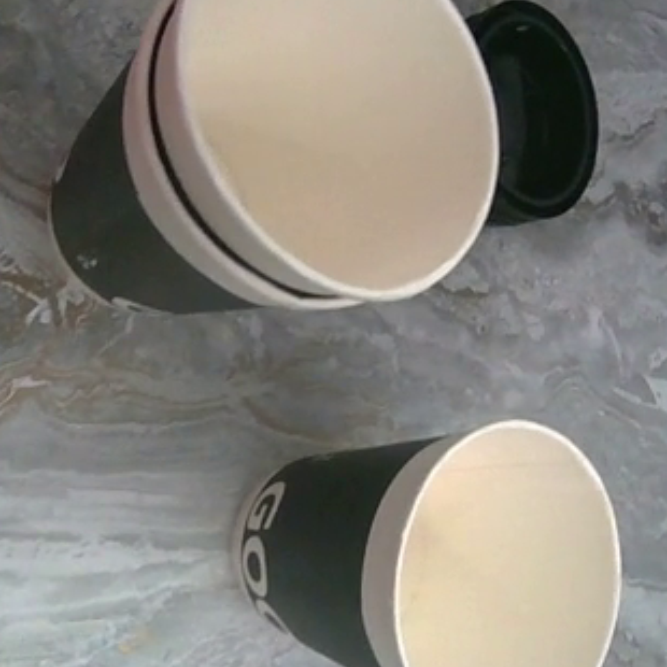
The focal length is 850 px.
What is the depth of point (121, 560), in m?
0.276
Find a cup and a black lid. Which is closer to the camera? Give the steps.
Cup: at (448, 566), depth ≈ 28.5 cm
Black lid: at (541, 76), depth ≈ 38.2 cm
Comparison: 28.5 < 38.2
Answer: cup
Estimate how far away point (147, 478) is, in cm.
28.4
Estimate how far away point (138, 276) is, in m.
0.229
